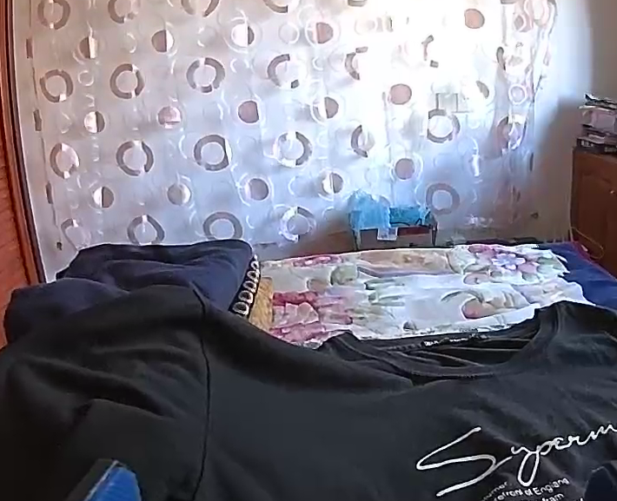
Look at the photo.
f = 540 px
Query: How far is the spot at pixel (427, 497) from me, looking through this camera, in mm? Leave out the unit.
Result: 286
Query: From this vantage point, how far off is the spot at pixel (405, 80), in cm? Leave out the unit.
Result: 207.0
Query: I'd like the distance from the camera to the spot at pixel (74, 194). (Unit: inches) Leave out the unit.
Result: 82.7
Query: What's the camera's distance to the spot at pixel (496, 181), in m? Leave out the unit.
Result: 2.186
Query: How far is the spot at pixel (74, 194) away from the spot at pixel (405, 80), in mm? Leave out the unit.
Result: 1436
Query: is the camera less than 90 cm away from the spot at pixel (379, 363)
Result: Yep.
